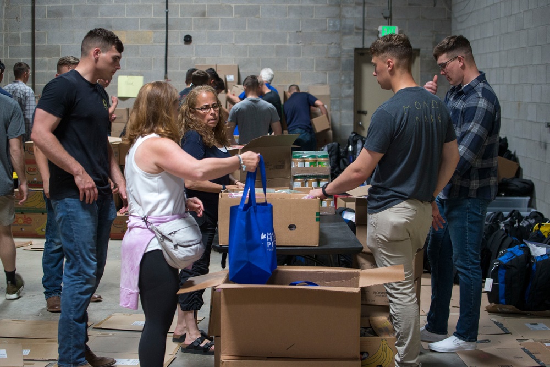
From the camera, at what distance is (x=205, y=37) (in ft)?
26.7

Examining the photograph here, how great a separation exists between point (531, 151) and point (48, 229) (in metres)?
4.41

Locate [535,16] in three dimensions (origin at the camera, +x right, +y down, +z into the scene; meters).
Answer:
(2.41, -1.55, 5.16)

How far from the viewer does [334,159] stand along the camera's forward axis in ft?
23.5

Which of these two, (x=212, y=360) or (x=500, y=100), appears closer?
(x=212, y=360)

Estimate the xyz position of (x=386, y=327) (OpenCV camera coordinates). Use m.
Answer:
(0.48, 0.62, 2.40)

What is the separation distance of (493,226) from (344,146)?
4082 millimetres

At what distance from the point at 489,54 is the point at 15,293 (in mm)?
5420

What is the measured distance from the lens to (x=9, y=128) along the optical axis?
339 centimetres

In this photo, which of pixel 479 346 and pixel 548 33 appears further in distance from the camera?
pixel 548 33

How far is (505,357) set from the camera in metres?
2.85

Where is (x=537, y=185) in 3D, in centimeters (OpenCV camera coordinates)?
(252, 2, 536)

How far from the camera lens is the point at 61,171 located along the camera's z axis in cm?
234

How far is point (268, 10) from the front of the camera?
8.04 metres

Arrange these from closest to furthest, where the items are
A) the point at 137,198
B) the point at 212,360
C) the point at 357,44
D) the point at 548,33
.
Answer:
the point at 137,198, the point at 212,360, the point at 548,33, the point at 357,44

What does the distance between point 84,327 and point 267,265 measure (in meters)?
0.98

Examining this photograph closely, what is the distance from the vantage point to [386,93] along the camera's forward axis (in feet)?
27.3

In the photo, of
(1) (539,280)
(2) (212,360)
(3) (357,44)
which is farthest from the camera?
(3) (357,44)

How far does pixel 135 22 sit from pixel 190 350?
250 inches

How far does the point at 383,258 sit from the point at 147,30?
678cm

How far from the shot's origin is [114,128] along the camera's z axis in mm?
7660

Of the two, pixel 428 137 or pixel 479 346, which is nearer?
pixel 428 137

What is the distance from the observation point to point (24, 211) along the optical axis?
5434mm
